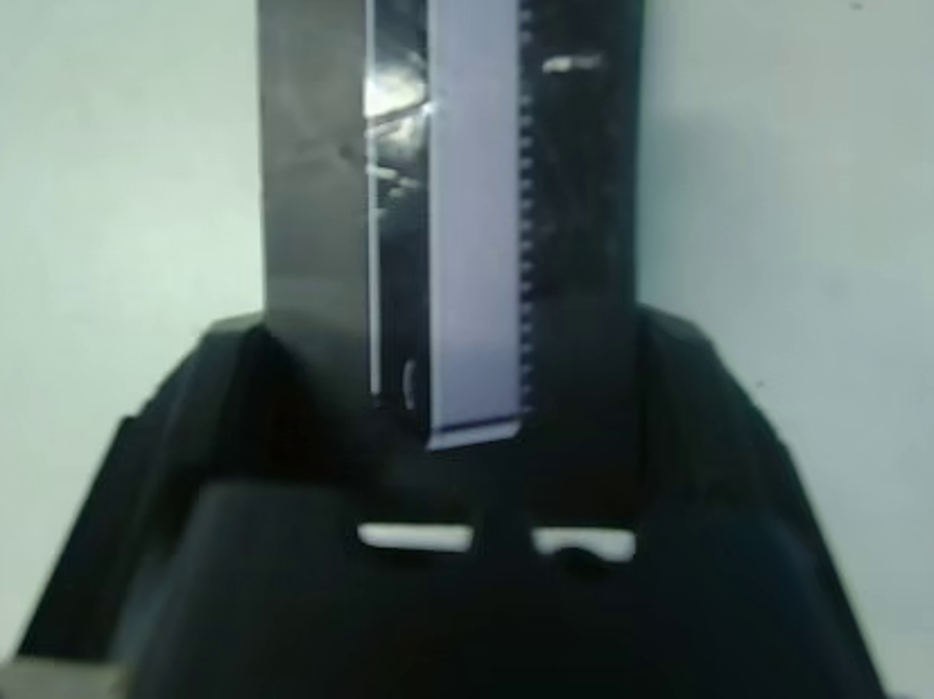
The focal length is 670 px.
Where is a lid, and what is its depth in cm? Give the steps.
Pixel: (453, 102)
Edge pixels: (263, 165), (636, 165)
Size in pixels = 636 - 263 = 373 px
Real size: about 5.1 cm
Depth = focal length * real size / size in pixels = 670 * 5.1 / 373 = 9.2 cm
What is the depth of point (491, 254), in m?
0.091
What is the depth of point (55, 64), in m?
0.191
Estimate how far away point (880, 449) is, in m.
0.169
